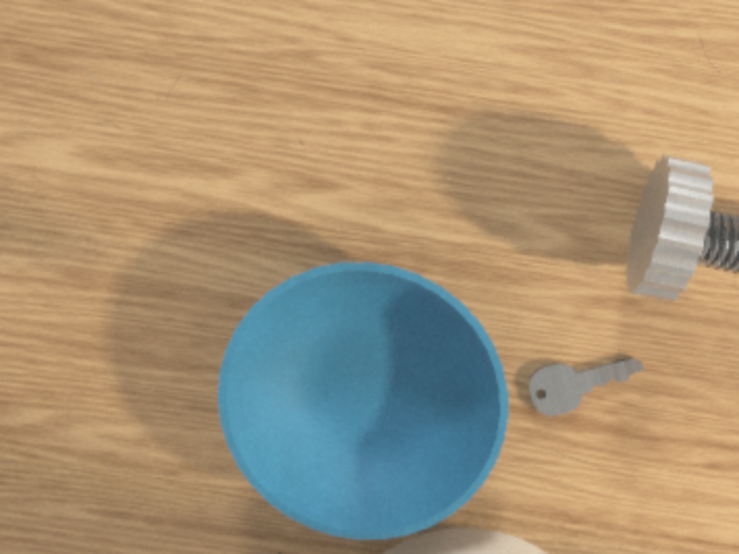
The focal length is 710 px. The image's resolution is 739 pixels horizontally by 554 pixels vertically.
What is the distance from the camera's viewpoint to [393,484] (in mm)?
272

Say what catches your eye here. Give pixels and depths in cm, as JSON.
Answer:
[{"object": "bowl", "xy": [364, 401], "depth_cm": 27.9}, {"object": "key", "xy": [576, 382], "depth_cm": 26.1}]

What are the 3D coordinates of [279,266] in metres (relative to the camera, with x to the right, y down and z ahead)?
(-0.031, -0.004, 0.282)

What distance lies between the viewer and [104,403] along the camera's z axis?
0.30 metres

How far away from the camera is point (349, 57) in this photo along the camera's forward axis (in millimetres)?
265

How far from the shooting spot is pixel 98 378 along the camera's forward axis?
30.3 centimetres

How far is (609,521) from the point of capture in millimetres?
271

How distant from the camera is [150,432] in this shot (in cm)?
30.2

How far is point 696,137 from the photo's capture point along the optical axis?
0.24m

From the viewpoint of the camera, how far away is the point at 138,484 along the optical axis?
12.09 inches
